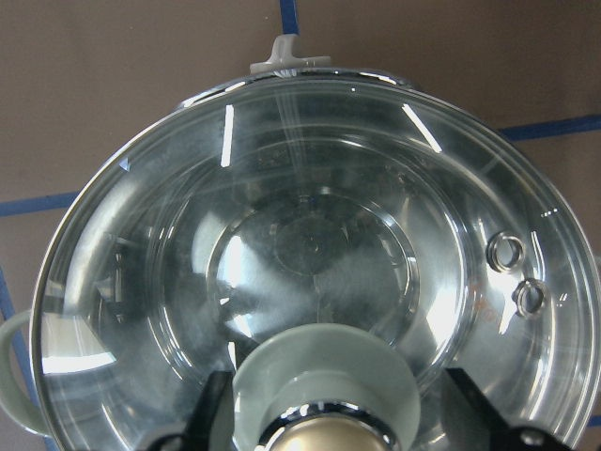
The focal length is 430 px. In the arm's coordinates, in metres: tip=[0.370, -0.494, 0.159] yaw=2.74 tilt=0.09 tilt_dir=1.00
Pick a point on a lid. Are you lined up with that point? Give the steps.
Lid: pixel (297, 197)
Spot straight below the gripper: (335, 385)
Error right in the picture ≈ -0.016 m
Error up in the picture ≈ 0.057 m
Picture right, in the arm's axes = (cos(yaw), sin(yaw)) = (cos(2.74), sin(2.74)) = (-0.920, 0.391)
Picture up, in the arm's axes = (-sin(yaw), cos(yaw)) = (-0.391, -0.920)
Move = error right * picture right + error up * picture up = -0.016 * (-0.920, 0.391) + 0.057 * (-0.391, -0.920) = (-0.008, -0.059) m
Target = tip + move = (0.370, -0.494) + (-0.008, -0.059) = (0.362, -0.553) m
Length of the move = sqrt((-0.008)^2 + (-0.059)^2) = 0.060 m
Lined up (within 0.02 m)? 0.060 >= 0.02, so no
